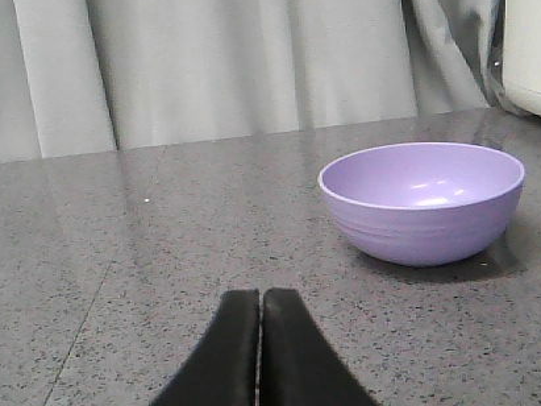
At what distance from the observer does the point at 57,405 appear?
0.331 m

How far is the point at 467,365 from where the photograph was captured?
12.60 inches

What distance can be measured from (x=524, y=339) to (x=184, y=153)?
0.499 meters

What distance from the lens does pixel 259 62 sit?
0.798 m

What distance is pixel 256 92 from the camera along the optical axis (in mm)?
809

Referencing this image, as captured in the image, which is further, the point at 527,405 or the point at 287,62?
the point at 287,62

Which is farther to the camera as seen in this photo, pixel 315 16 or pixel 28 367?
pixel 315 16

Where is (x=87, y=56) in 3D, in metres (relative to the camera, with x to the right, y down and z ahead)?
(-0.218, -0.175, 0.774)

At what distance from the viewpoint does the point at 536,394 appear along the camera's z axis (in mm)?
294

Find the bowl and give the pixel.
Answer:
(421, 199)

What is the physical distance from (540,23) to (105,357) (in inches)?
20.28

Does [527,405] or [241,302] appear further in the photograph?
[527,405]

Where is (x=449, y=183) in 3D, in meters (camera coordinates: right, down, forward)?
(0.138, -0.015, 0.510)

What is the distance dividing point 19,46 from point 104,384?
1.869ft

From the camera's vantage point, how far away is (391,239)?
1.376 ft

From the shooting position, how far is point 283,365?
3.58 inches

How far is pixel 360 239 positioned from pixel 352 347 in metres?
0.101

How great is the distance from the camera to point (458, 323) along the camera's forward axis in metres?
0.358
